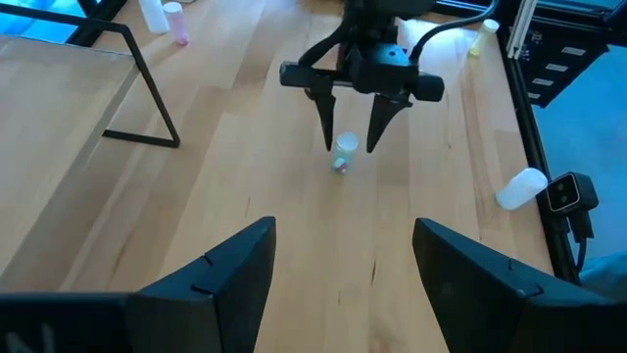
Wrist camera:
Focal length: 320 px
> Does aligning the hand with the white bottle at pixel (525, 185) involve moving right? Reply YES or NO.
YES
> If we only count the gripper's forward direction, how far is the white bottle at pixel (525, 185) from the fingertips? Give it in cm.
27.6cm in the pointing direction.
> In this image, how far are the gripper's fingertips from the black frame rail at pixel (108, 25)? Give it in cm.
Looks like 30.1cm.
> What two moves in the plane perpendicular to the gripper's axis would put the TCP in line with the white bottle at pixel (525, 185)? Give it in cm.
Move the gripper 25.4cm right and 8.8cm down.
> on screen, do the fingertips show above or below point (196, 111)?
The fingertips appear below point (196, 111) in the camera image.
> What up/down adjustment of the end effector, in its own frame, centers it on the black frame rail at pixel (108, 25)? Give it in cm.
It's 8.9cm up.
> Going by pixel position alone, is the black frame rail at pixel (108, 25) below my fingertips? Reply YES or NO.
NO.
